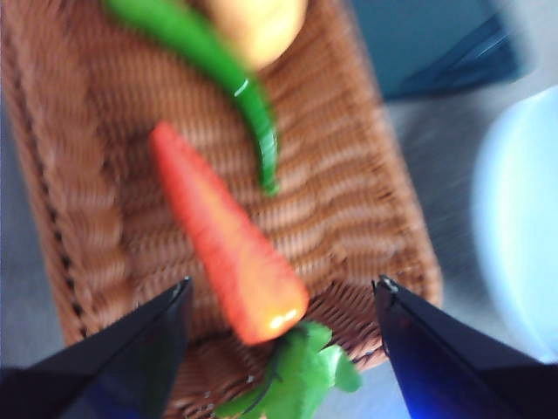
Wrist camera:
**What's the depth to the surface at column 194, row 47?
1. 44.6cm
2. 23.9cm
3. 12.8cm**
2

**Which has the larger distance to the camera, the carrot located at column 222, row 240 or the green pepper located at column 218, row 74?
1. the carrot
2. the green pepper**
2

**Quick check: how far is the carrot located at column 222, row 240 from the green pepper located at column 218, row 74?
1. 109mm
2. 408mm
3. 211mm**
1

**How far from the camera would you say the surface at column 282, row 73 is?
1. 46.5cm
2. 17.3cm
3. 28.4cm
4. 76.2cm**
3

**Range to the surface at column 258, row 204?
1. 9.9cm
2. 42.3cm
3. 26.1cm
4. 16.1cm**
3

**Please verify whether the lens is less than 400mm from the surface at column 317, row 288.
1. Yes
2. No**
1

